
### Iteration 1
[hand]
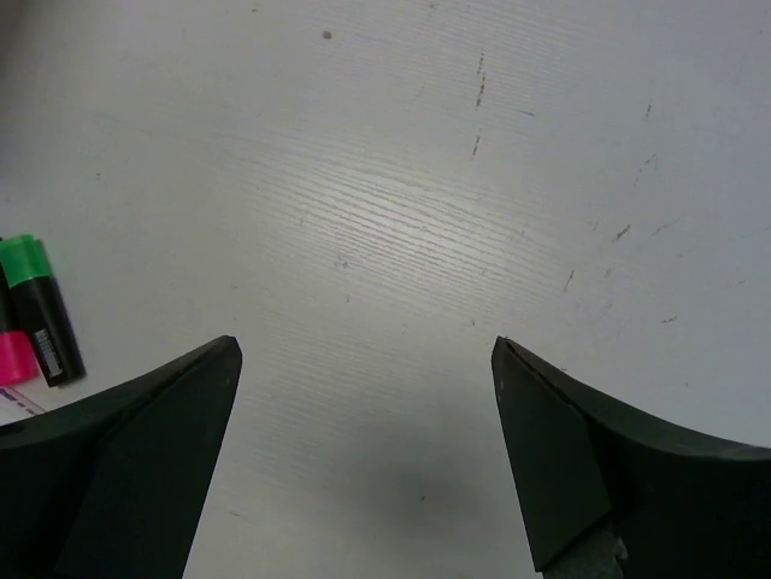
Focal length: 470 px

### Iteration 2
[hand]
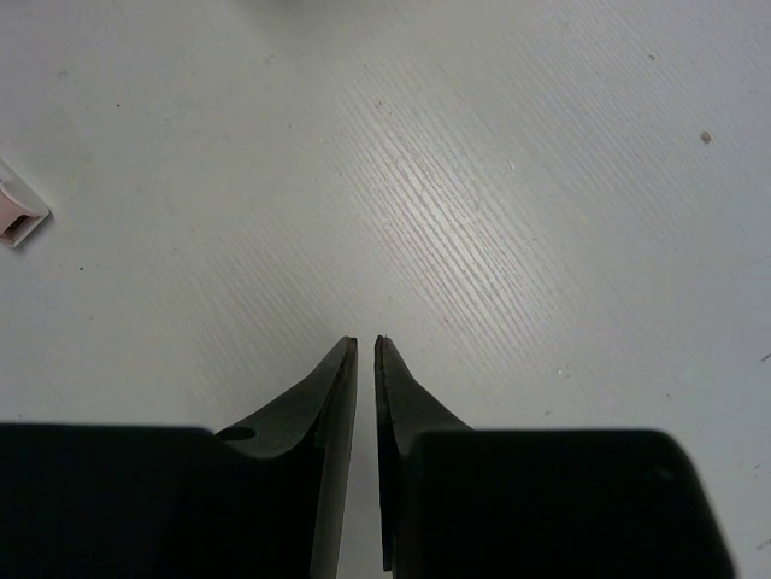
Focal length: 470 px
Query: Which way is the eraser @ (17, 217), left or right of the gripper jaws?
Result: Left
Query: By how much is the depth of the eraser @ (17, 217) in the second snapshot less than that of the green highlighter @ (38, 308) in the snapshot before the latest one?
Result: 6.2 cm
